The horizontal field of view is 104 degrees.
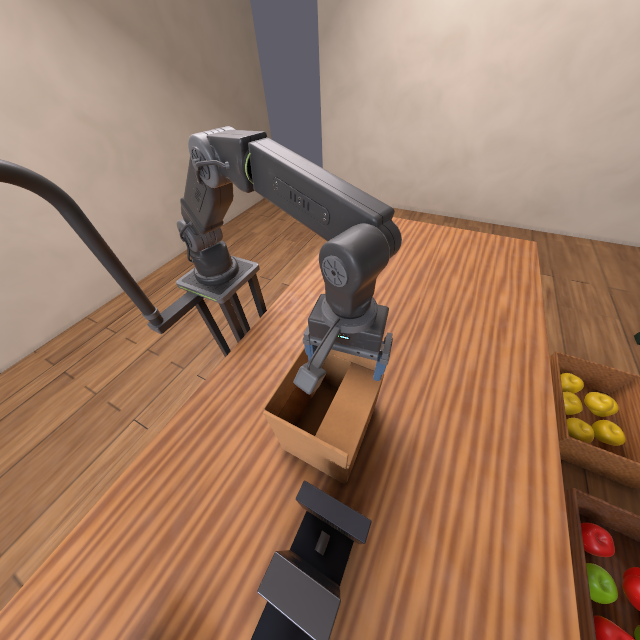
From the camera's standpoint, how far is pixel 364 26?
214.2cm

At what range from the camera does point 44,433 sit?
138.8cm

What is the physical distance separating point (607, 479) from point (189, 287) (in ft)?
6.300

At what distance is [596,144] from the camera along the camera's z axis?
2.001 metres

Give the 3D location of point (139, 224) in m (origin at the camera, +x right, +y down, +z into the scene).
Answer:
(-1.549, -0.820, 2.145)

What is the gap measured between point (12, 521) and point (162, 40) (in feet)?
10.262

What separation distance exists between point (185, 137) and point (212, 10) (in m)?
1.046

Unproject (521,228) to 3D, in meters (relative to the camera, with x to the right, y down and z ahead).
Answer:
(2.101, -0.954, 2.606)

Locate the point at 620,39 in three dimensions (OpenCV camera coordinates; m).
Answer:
(1.989, -1.857, 1.654)

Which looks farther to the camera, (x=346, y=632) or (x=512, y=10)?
(x=512, y=10)

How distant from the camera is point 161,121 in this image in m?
2.053

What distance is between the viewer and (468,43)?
1951mm

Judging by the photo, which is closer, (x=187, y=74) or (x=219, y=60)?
(x=187, y=74)

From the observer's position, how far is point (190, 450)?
0.591 metres

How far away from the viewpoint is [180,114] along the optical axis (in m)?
2.165

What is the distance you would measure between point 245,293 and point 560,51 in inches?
114.82

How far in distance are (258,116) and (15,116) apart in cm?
219.0

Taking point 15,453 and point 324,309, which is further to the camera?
point 15,453

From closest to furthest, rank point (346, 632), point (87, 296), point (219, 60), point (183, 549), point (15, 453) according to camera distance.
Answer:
point (346, 632) < point (183, 549) < point (15, 453) < point (87, 296) < point (219, 60)

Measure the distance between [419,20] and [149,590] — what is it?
3.423 metres

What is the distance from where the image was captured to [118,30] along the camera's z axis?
5.467 feet

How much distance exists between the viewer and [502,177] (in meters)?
2.401

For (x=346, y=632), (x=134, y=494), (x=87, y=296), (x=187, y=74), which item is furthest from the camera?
(x=187, y=74)
